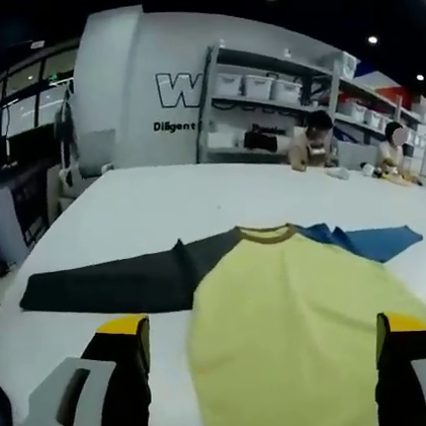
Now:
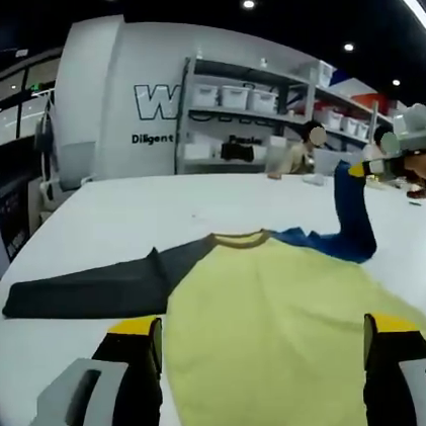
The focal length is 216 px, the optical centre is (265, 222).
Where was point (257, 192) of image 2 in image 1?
[282, 184]
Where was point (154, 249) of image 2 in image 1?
[179, 241]
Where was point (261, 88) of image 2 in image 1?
[285, 78]
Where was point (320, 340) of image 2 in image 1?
[343, 340]
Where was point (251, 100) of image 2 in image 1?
[275, 90]
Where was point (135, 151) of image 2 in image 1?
[156, 138]
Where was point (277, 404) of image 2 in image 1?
[298, 403]
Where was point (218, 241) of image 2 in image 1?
[243, 235]
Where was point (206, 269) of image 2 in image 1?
[232, 264]
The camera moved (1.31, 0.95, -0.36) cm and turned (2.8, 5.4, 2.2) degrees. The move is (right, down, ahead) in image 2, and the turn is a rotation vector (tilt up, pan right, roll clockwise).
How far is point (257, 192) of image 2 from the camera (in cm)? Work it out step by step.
Same point in image 1: (282, 184)
Lens distortion: small
With the camera's turn undone = (282, 184) rotated by (-2.8, -5.4, -2.2) degrees = (260, 195)
Parallax in x = 260 − 257 = 3 px, too small to triangulate
Depth by eye ≈ 84.3 cm
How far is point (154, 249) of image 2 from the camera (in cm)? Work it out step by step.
Same point in image 1: (179, 241)
Lens distortion: too large to triangulate
Depth by eye ≈ 33.9 cm
